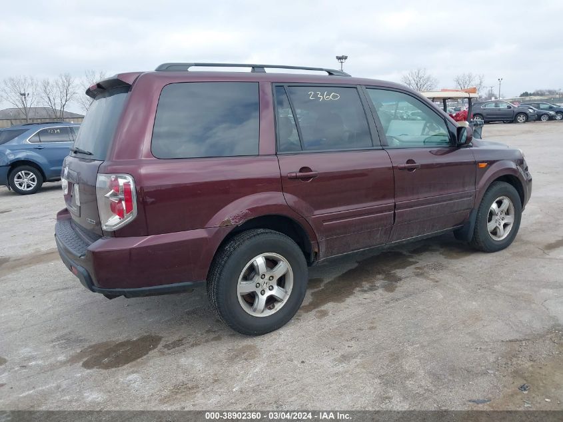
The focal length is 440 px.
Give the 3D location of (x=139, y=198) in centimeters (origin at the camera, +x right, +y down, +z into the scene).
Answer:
(-88, -8, 269)

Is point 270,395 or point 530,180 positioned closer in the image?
point 270,395

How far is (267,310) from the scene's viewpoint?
326 centimetres

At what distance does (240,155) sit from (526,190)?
358cm

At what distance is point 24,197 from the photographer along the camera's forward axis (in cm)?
1020

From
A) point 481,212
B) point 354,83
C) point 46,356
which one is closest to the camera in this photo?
point 46,356

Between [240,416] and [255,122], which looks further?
[255,122]

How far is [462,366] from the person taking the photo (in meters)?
2.75

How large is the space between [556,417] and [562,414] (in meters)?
0.05

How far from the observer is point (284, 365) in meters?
2.85

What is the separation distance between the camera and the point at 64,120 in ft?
151

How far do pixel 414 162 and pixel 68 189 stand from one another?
9.54ft

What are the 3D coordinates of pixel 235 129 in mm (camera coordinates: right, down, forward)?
(-327, -579, 3102)

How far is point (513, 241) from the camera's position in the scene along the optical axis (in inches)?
201

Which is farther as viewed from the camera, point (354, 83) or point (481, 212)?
point (481, 212)

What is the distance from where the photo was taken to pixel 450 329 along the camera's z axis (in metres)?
3.20

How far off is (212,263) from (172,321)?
32.7 inches

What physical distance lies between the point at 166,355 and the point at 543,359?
98.0 inches

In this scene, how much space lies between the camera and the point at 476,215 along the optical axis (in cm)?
455

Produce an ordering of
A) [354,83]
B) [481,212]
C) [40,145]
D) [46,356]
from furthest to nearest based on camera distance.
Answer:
[40,145] → [481,212] → [354,83] → [46,356]

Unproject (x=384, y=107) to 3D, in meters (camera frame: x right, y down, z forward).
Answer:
(0.93, -0.93, 3.94)

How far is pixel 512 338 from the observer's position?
3.04 meters

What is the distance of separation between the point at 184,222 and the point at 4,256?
397 centimetres
